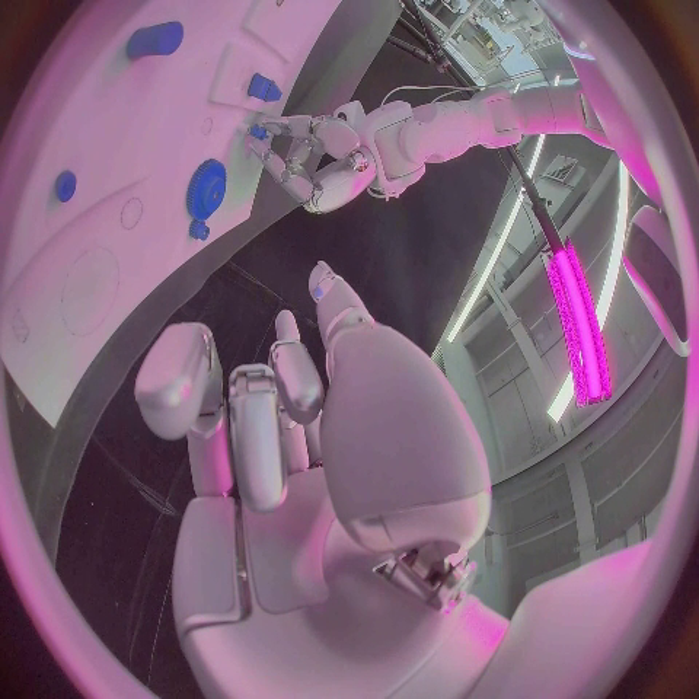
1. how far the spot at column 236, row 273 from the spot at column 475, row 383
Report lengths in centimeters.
279.7
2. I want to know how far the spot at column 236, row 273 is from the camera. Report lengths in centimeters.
85.7
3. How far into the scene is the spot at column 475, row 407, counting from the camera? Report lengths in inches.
78.2
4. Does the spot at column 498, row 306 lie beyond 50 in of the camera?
Yes
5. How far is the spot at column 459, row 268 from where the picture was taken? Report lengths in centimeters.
101.4
